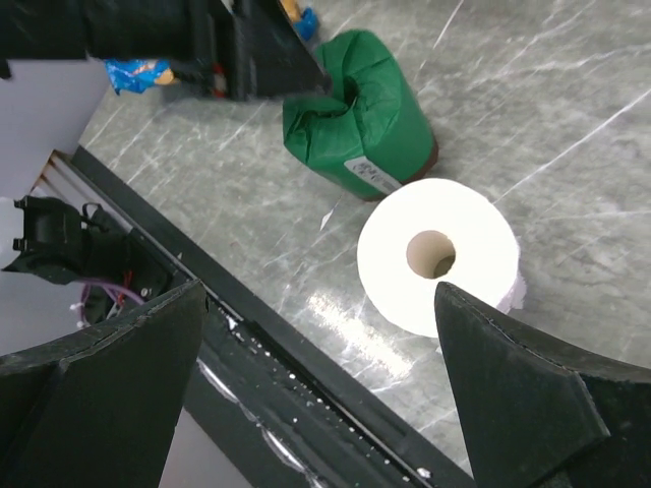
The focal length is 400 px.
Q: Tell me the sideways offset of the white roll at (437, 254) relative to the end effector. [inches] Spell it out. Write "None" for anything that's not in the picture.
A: Three inches to the right
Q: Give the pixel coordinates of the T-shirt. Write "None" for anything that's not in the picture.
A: None
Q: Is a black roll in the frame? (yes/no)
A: No
